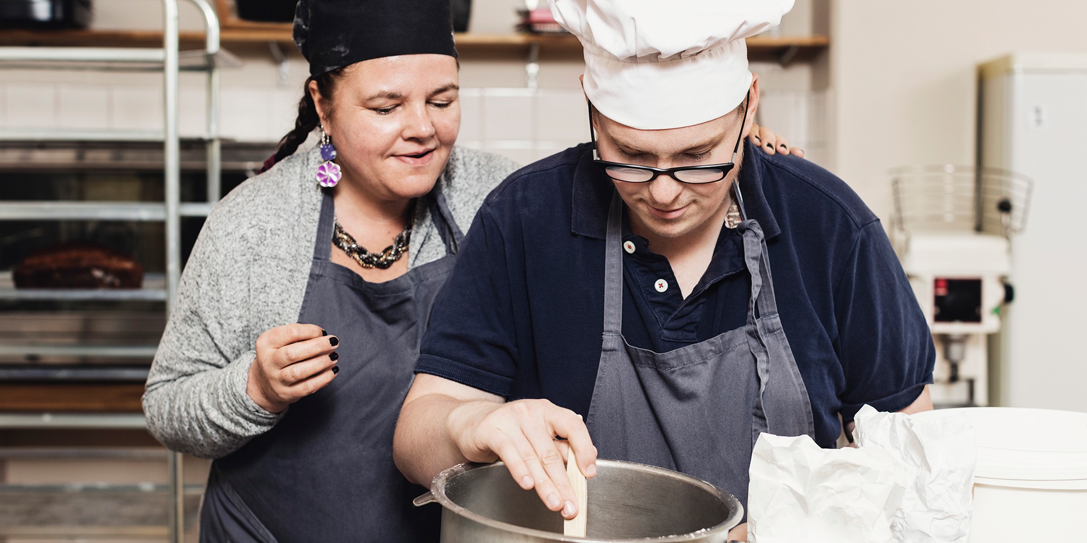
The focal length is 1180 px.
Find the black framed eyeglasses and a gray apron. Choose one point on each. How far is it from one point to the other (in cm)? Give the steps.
Black framed eyeglasses: pixel (673, 172), depth ~ 110.4 cm
Gray apron: pixel (697, 383), depth ~ 118.9 cm
Gap in the image plane ~ 20.8 cm
Depth gap = 118.9 - 110.4 = 8.5 cm
Straight-line distance = sqrt(gap in the image plane**2 + depth gap**2) = sqrt(20.8**2 + 8.5**2) = 22.5 cm
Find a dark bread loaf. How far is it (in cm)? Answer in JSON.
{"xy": [77, 268], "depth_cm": 237.4}
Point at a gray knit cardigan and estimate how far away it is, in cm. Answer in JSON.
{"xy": [264, 294], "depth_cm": 141.1}
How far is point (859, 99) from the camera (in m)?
2.87
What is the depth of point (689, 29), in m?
1.05
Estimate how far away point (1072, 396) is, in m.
2.60
